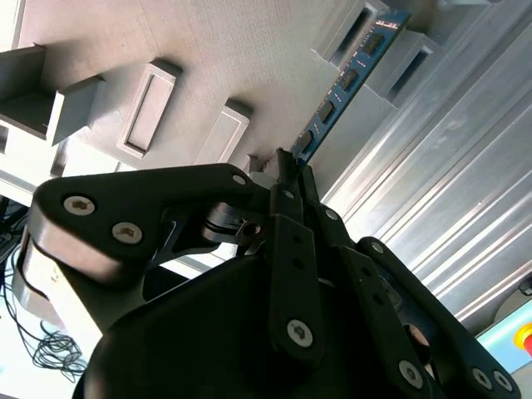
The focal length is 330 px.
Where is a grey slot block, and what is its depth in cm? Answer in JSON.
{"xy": [160, 78], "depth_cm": 18.4}
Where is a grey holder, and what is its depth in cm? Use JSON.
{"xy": [37, 118], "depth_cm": 18.3}
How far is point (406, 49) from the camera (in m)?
0.167
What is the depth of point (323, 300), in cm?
8.9
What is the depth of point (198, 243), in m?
0.113
